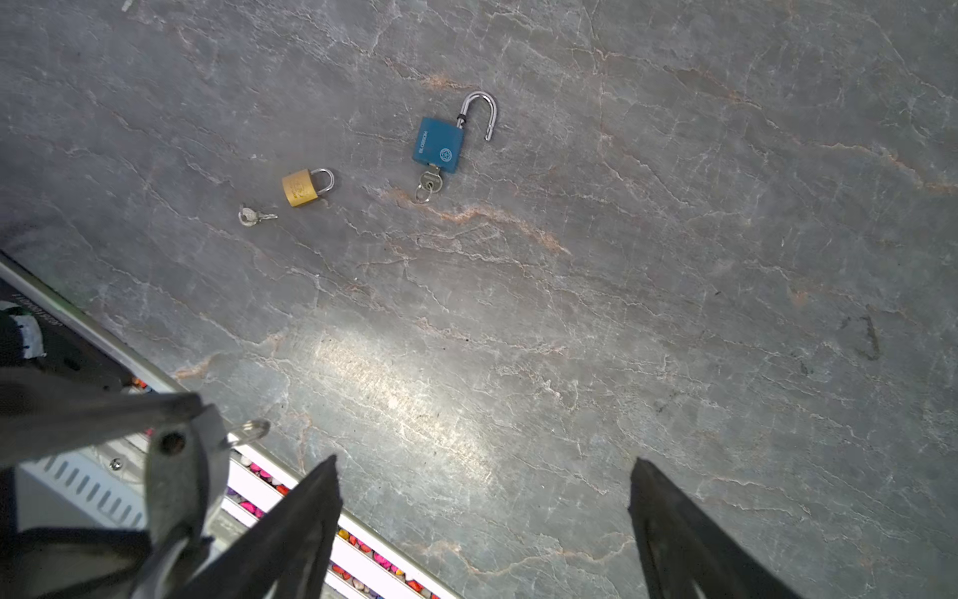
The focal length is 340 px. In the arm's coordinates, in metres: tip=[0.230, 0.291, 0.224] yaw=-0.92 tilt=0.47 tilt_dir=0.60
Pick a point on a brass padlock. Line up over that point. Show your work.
Brass padlock: at (300, 188)
Spot straight below the gripper: (474, 347)
Error right in the image ≈ -0.150 m
Error up in the image ≈ 0.130 m
Image right, in the arm's axes = (cos(yaw), sin(yaw)) = (cos(-0.92), sin(-0.92)) = (0.606, -0.796)
Image up, in the arm's axes = (-sin(yaw), cos(yaw)) = (0.796, 0.606)
Move = error right · image right + error up · image up = -0.150 · (0.606, -0.796) + 0.130 · (0.796, 0.606) = (0.013, 0.198) m
New position = tip + move = (0.230, 0.291) + (0.013, 0.198) = (0.243, 0.489) m
Distance to move = √(0.013² + 0.198²) = 0.198 m
Lined up before moving (within 0.02 m)? 0.198 ≥ 0.02, so no
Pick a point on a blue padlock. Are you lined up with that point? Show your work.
Blue padlock: at (438, 144)
Spot straight below the gripper: (474, 347)
Error right in the image ≈ -0.031 m
Error up in the image ≈ 0.166 m
Image right, in the arm's axes = (cos(yaw), sin(yaw)) = (cos(-0.92), sin(-0.92)) = (0.606, -0.796)
Image up, in the arm's axes = (-sin(yaw), cos(yaw)) = (0.796, 0.606)
Move = error right · image right + error up · image up = -0.031 · (0.606, -0.796) + 0.166 · (0.796, 0.606) = (0.113, 0.125) m
New position = tip + move = (0.230, 0.291) + (0.113, 0.125) = (0.343, 0.416) m
Distance to move = √(0.113² + 0.125²) = 0.169 m
Lined up (within 0.02 m)? 0.169 ≥ 0.02, so no
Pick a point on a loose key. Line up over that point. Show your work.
Loose key: at (253, 215)
Spot straight below the gripper: (474, 347)
Error right in the image ≈ -0.195 m
Error up in the image ≈ 0.111 m
Image right, in the arm's axes = (cos(yaw), sin(yaw)) = (cos(-0.92), sin(-0.92)) = (0.606, -0.796)
Image up, in the arm's axes = (-sin(yaw), cos(yaw)) = (0.796, 0.606)
Move = error right · image right + error up · image up = -0.195 · (0.606, -0.796) + 0.111 · (0.796, 0.606) = (-0.030, 0.222) m
New position = tip + move = (0.230, 0.291) + (-0.030, 0.222) = (0.200, 0.513) m
Distance to move = √((-0.030)² + 0.222²) = 0.224 m
Lined up before moving (within 0.02 m)? 0.224 ≥ 0.02, so no
